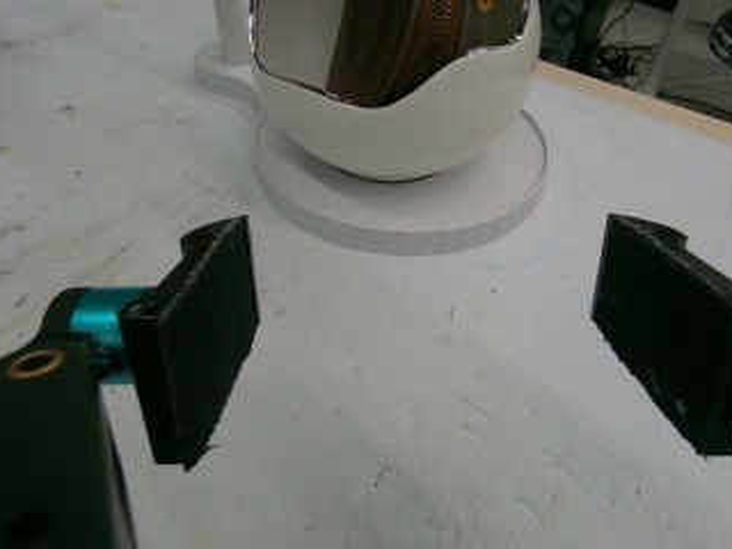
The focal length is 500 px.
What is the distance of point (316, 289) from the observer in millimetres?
222

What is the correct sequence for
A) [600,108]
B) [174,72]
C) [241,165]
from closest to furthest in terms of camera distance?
[241,165], [600,108], [174,72]

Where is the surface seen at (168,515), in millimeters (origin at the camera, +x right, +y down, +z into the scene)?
(-62, 75, 157)

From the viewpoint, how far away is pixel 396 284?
22.4cm

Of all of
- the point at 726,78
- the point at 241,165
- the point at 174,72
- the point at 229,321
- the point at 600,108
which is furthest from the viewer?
the point at 726,78

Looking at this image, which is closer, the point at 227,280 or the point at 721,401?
the point at 721,401

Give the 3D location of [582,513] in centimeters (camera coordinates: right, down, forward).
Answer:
(7.0, 7.8, 15.8)

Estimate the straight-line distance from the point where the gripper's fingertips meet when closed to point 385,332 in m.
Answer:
0.096

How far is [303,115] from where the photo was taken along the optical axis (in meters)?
0.212

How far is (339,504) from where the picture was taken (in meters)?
0.160

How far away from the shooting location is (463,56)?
0.602ft

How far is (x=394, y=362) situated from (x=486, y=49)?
125mm

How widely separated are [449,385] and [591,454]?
0.179 ft

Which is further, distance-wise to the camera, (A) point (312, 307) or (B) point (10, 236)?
(B) point (10, 236)

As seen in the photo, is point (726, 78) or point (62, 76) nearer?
point (62, 76)

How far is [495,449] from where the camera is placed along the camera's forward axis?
172mm

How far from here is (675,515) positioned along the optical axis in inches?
6.18

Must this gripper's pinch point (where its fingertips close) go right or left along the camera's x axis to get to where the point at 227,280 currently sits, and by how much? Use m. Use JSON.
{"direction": "left", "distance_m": 0.041}

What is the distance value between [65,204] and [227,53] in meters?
0.150

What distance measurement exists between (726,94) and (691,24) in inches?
15.09

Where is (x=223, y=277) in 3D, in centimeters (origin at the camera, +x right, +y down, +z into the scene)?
(-2.8, 0.1, 9.8)

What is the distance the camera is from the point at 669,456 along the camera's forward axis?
6.71 inches

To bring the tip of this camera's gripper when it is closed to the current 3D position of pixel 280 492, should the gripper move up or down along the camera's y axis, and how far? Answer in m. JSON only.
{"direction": "down", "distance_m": 0.064}

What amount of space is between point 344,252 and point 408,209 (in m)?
0.038

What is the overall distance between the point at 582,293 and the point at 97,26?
42.4 cm

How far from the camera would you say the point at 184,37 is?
0.399 m

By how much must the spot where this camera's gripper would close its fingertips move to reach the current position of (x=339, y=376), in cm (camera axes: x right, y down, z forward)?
(-2.3, 3.3, 8.0)
